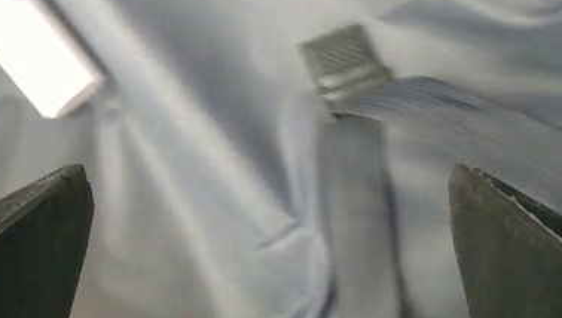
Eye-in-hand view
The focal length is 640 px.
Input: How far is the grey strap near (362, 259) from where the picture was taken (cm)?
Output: Around 23.8 cm.
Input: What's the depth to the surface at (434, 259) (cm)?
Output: 23.6 cm or so.
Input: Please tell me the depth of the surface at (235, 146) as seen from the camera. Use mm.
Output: Approximately 256 mm.
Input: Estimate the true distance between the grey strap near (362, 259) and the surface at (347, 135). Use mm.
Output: Looks like 46 mm.
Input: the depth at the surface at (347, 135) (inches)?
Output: About 9.6 in from the camera.
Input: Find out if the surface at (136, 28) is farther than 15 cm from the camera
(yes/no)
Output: Yes.
